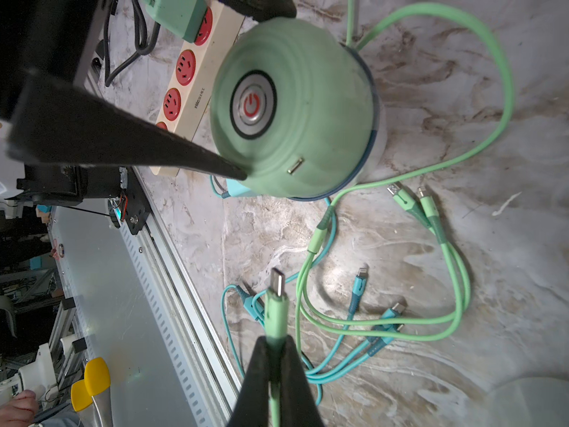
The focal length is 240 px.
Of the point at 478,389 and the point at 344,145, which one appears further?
the point at 478,389

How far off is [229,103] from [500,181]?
16.7cm

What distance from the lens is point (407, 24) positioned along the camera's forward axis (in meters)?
0.17

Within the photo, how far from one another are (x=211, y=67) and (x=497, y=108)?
0.26 meters

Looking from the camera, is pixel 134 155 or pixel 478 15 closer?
pixel 134 155

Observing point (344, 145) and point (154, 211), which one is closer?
point (344, 145)

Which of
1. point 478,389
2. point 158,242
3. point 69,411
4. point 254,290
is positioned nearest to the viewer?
point 478,389

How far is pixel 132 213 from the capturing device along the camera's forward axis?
1.323 ft

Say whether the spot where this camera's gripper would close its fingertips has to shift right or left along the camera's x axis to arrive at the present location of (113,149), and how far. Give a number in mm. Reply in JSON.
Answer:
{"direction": "left", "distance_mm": 46}

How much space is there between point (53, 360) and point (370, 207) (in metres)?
1.06

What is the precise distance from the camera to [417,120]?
0.17m

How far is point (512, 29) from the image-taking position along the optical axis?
14.6 centimetres

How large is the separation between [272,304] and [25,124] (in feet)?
0.26

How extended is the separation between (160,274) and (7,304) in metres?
2.69

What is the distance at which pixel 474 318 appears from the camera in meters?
0.16

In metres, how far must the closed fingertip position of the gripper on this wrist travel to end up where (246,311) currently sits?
0.20

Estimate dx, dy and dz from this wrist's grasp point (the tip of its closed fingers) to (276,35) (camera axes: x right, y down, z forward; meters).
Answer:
(0.000, -0.117, 0.001)

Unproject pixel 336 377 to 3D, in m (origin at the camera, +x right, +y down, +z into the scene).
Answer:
(0.045, 0.135, 0.214)

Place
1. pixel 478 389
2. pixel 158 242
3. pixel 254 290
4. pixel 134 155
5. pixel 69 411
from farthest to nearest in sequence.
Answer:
pixel 69 411
pixel 158 242
pixel 254 290
pixel 478 389
pixel 134 155

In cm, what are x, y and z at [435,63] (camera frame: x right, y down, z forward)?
(10.3, -9.5, 16.7)

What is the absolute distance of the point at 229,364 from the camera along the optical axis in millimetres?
300

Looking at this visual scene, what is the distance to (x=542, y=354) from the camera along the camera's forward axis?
5.79 inches

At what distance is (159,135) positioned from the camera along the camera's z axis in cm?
7.6

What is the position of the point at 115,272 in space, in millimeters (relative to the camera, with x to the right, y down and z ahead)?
(-347, 112, 475)

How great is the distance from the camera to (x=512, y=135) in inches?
5.86

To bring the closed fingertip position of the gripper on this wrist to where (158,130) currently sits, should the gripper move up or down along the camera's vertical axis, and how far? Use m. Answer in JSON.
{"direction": "up", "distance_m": 0.075}
